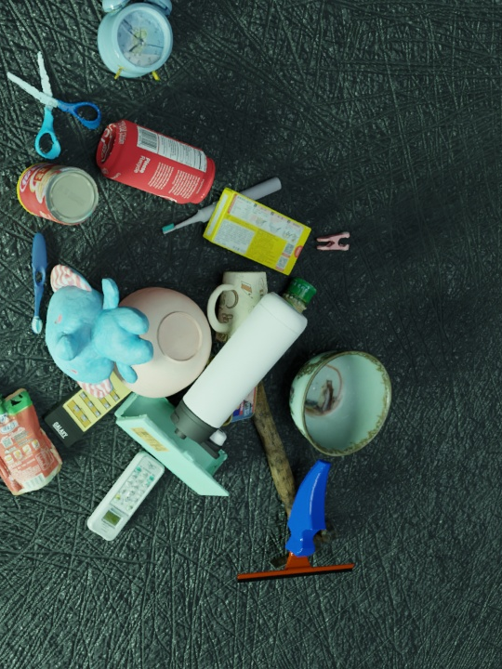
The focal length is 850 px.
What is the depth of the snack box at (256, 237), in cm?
119.5
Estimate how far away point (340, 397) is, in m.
1.236
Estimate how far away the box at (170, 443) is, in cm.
119.6
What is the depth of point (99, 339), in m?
0.999
